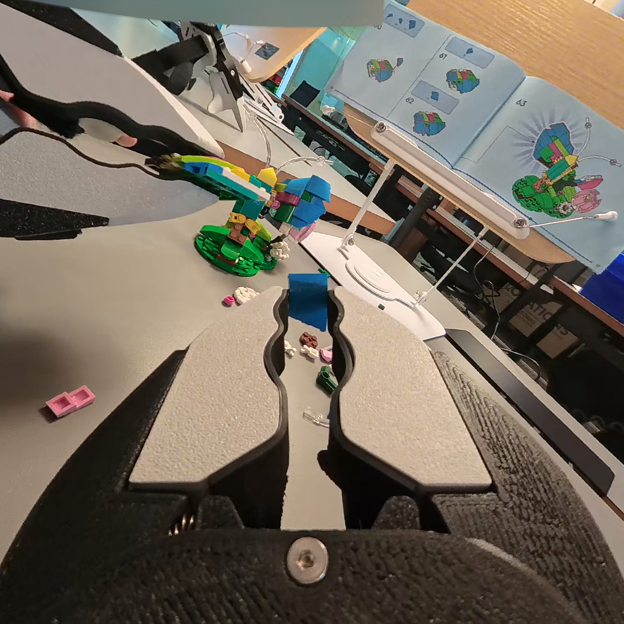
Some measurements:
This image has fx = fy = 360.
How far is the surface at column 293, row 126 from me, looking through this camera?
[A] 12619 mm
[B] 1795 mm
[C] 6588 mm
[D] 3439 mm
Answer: [D] 3439 mm
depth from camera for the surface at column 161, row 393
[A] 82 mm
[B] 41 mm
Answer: [A] 82 mm
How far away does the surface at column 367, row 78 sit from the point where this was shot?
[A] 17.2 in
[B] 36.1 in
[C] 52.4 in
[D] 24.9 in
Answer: [A] 17.2 in
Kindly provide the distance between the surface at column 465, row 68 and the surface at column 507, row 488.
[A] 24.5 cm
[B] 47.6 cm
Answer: [B] 47.6 cm
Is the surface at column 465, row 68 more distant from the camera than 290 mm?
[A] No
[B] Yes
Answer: [B] Yes
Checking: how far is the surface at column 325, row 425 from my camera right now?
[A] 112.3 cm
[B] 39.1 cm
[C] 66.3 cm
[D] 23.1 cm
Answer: [D] 23.1 cm
